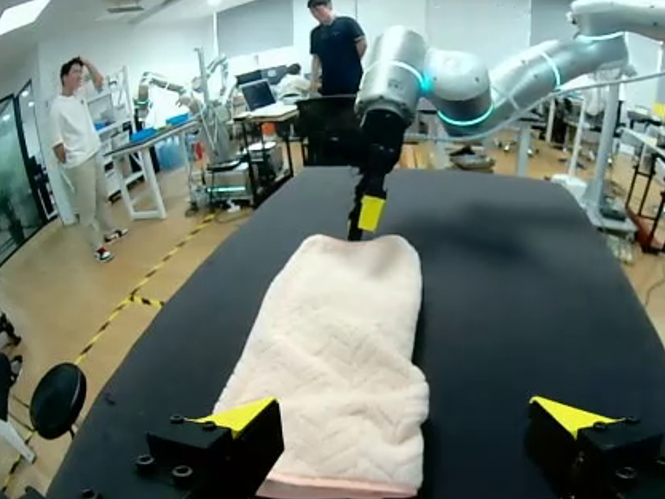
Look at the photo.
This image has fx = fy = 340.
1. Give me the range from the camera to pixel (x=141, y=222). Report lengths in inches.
109.2 in
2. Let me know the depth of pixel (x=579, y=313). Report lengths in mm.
333 mm
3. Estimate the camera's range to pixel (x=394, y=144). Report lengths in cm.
45.3 cm
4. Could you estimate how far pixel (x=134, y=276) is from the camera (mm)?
2016 mm
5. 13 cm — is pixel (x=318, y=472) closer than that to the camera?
no
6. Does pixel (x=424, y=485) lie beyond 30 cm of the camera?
no
